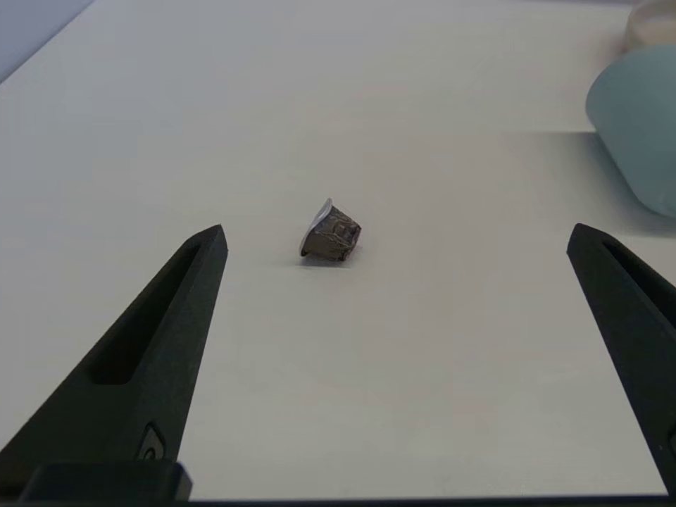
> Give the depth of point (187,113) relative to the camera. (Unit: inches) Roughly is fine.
About 15 in.
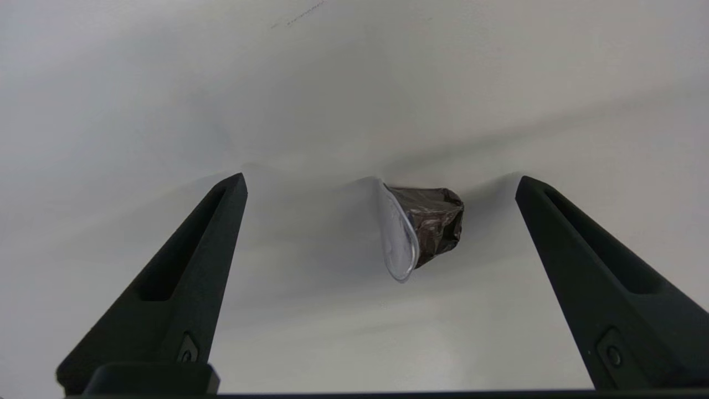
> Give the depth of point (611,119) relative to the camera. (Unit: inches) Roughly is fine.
About 5 in.
